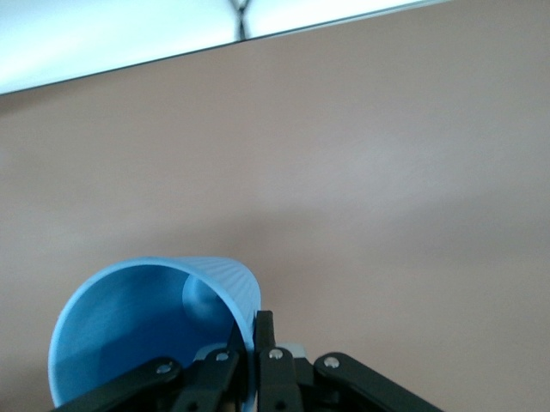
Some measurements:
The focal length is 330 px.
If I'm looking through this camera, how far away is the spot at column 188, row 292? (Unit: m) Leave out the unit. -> 0.227
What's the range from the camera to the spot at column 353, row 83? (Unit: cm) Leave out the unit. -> 41.6
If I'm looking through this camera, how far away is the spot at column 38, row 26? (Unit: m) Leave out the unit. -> 0.461
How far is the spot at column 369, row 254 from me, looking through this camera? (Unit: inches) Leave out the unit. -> 16.5
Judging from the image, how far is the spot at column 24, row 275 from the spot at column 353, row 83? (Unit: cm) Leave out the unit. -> 52.1
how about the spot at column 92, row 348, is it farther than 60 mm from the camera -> Yes.
